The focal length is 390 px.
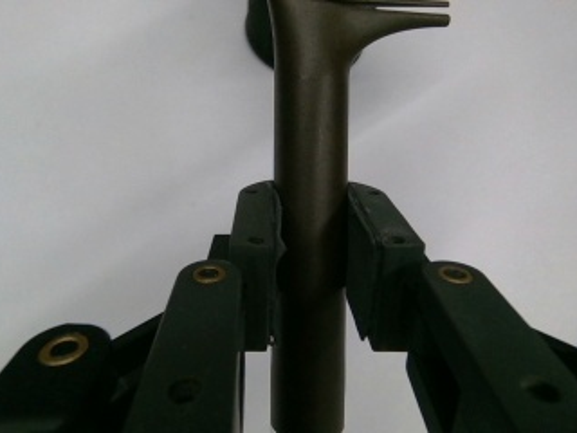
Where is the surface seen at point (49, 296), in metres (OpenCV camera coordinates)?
(-0.120, 0.040, 0.193)

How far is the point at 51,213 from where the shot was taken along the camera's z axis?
0.208m

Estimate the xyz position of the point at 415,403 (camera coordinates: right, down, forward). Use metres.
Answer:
(0.063, 0.093, 0.195)

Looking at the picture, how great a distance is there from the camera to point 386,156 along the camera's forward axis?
24.5 centimetres

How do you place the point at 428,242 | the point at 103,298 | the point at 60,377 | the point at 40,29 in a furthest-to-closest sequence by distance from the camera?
the point at 40,29 > the point at 428,242 > the point at 103,298 > the point at 60,377

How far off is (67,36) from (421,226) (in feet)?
0.829

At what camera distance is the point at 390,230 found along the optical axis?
0.072m

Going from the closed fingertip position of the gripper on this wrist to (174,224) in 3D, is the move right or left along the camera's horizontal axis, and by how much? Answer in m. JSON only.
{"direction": "left", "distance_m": 0.071}

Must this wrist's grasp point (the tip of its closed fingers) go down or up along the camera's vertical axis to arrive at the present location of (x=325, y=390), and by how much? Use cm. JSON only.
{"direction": "down", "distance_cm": 3.7}

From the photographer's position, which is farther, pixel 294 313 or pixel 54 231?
pixel 54 231

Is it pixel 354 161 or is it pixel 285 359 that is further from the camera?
pixel 354 161

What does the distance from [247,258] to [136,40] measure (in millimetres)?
242

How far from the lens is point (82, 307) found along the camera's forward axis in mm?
193

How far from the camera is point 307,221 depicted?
8.4cm

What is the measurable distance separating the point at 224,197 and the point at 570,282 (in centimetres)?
20.7

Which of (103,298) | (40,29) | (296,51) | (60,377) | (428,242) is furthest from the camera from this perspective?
(40,29)

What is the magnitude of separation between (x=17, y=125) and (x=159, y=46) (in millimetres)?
99

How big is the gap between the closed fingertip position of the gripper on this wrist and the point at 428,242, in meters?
0.137

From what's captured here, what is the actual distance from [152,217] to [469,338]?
0.628 ft

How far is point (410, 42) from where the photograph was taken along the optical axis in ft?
0.919

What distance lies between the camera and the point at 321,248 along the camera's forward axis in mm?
84

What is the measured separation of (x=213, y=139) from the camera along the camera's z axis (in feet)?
0.772

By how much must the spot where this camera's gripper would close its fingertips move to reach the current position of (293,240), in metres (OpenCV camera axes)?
(-0.007, 0.003, -0.027)

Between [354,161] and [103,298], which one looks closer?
[103,298]

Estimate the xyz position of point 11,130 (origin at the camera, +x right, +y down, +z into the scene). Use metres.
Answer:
(-0.160, -0.049, 0.222)

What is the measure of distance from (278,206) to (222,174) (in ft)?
0.489

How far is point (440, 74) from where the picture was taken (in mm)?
273
